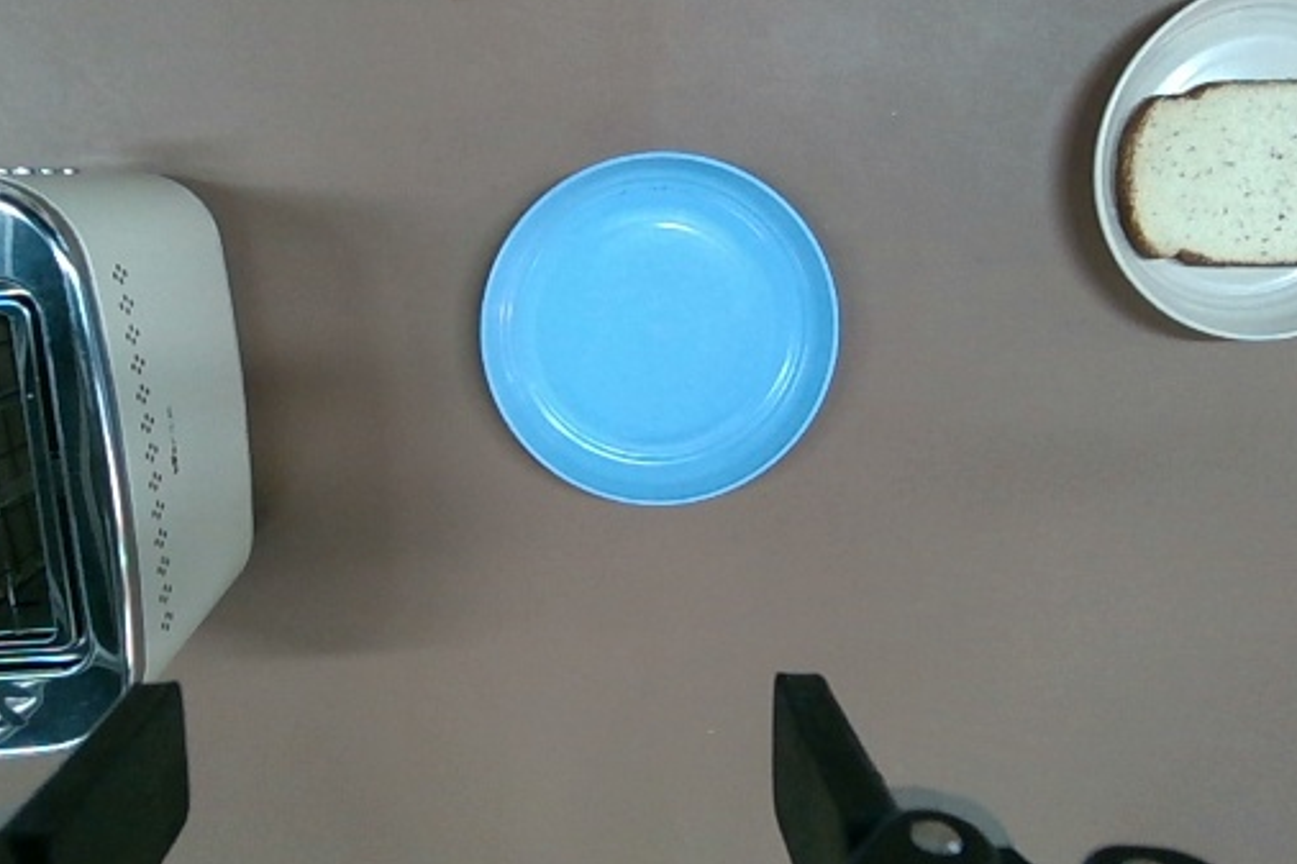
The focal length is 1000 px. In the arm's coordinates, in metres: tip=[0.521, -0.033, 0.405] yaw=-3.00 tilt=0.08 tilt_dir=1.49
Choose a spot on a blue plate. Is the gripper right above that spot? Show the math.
Blue plate: pixel (657, 296)
Spot straight below the gripper: (544, 310)
Gap right in the image ≈ 0.065 m
Gap up in the image ≈ 0.007 m
Image right, in the arm's axes = (cos(yaw), sin(yaw)) = (cos(-3.00), sin(-3.00)) = (-0.990, -0.141)
Image up, in the arm's axes = (-sin(yaw), cos(yaw)) = (0.141, -0.990)
Move = gap right · image right + gap up · image up = 0.065 · (-0.990, -0.141) + 0.007 · (0.141, -0.990) = (-0.063, -0.016) m
Target = tip + move = (0.521, -0.033) + (-0.063, -0.016) = (0.458, -0.049) m
Length of the move = √((-0.063)² + (-0.016)²) = 0.065 m
Lined up (within 0.02 m)? 0.065 ≥ 0.02, so no
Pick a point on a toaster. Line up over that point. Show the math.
Toaster: pixel (47, 308)
Spot straight below the gripper: (544, 310)
Gap right in the image ≈ -0.193 m
Gap up in the image ≈ 0.032 m
Image right, in the arm's axes = (cos(yaw), sin(yaw)) = (cos(-3.00), sin(-3.00)) = (-0.990, -0.141)
Image up, in the arm's axes = (-sin(yaw), cos(yaw)) = (0.141, -0.990)
Move = gap right · image right + gap up · image up = -0.193 · (-0.990, -0.141) + 0.032 · (0.141, -0.990) = (0.196, -0.004) m
Target = tip + move = (0.521, -0.033) + (0.196, -0.004) = (0.717, -0.037) m
Length of the move = √(0.196² + (-0.004)²) = 0.196 m
Lined up before moving (within 0.02 m)? 0.196 ≥ 0.02, so no
